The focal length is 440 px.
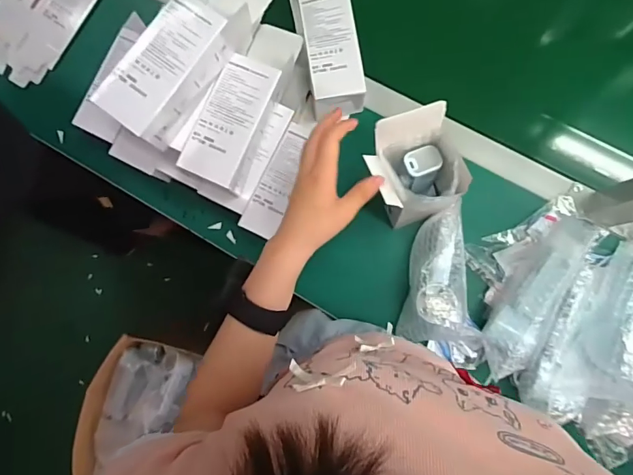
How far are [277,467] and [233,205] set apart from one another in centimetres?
43.5

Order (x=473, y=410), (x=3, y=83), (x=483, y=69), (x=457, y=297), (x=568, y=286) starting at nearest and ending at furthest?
1. (x=473, y=410)
2. (x=568, y=286)
3. (x=457, y=297)
4. (x=3, y=83)
5. (x=483, y=69)

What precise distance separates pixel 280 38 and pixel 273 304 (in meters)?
0.41

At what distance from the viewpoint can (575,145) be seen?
3.363 ft

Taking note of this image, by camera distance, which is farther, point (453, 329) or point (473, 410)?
point (453, 329)

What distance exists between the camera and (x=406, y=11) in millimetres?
1080

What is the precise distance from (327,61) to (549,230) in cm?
38.2

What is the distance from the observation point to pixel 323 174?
0.40m

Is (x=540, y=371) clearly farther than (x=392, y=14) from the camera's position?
No

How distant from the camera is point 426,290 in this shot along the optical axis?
1.858ft

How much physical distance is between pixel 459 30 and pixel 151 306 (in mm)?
1295

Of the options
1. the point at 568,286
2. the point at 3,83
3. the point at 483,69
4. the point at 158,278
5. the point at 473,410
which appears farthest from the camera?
the point at 158,278

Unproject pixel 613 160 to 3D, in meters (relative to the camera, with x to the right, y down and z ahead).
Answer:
(0.663, -0.173, 0.977)

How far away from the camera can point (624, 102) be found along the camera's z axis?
2.904ft

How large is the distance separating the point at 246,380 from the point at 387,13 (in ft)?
3.28

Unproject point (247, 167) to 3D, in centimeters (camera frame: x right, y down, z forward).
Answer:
(-9.5, -9.7, 60.5)

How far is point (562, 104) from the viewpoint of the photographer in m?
1.00

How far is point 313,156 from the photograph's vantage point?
0.41 meters

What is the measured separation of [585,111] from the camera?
0.97m

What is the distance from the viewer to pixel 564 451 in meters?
0.27

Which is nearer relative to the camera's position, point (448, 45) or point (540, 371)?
point (540, 371)

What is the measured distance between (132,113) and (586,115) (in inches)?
37.23

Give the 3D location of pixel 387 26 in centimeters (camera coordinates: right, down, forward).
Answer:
(18.3, -54.1, 112.2)
